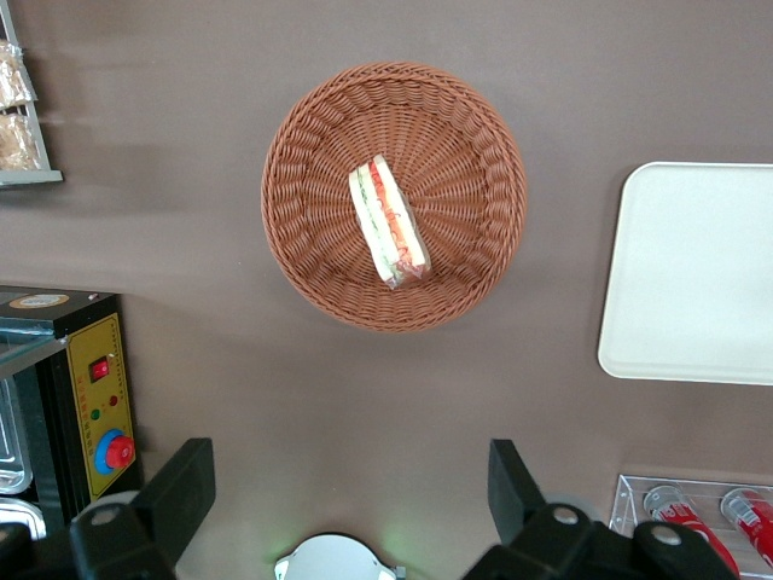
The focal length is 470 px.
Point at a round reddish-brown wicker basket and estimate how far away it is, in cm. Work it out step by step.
Location: (471, 181)
Endpoints: (393, 63), (393, 331)
Apparent span = 331 - 63 = 268 px
Actual span ≈ 28.8 cm
Depth = focal length * actual span / apparent span = 470 * 28.8 / 268 = 50.5 cm
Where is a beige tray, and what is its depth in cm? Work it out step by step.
Location: (701, 272)
Endpoints: (684, 381), (690, 162)
Apparent span = sqrt((690 - 684)^2 + (381 - 162)^2) = 219 px
Actual span ≈ 27.0 cm
Depth = focal length * actual span / apparent span = 470 * 27.0 / 219 = 57.9 cm
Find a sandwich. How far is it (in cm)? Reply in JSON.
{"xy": [389, 220], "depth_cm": 48.1}
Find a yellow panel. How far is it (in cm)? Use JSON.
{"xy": [91, 412], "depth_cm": 59.2}
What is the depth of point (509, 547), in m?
0.088
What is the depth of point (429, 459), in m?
0.661
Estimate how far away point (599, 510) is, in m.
0.659
